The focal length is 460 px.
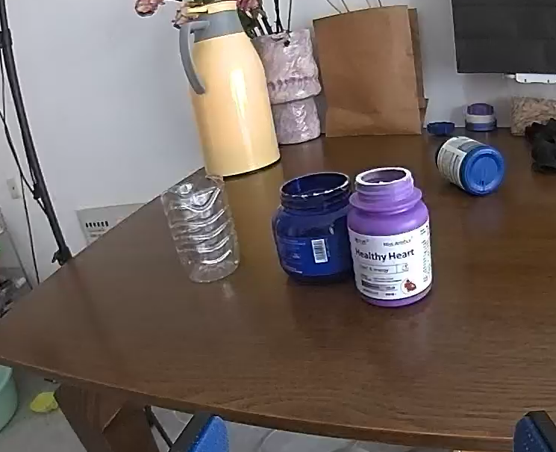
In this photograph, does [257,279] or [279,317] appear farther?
[257,279]

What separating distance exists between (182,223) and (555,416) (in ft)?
1.14

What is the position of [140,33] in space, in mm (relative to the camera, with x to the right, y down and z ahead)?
(-379, -509, 1108)

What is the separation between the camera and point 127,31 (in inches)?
44.13

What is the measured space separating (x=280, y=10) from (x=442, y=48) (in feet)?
1.08

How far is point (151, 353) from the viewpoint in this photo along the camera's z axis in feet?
1.19

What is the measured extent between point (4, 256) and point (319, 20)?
5.517 feet

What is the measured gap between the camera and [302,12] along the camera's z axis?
0.92m

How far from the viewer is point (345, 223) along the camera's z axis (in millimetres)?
380

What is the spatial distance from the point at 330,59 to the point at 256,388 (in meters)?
0.76

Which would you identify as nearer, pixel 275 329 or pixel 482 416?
pixel 482 416

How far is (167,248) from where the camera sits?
0.56 metres

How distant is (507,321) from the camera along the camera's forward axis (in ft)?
0.98

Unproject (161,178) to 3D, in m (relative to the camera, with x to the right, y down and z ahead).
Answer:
(-0.332, -0.137, 1.275)

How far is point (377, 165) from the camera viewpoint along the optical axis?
2.314 feet

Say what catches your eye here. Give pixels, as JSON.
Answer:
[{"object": "clear ribbed plastic cup", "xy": [201, 235]}]

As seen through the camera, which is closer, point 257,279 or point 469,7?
point 257,279

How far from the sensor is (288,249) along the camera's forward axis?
396 mm
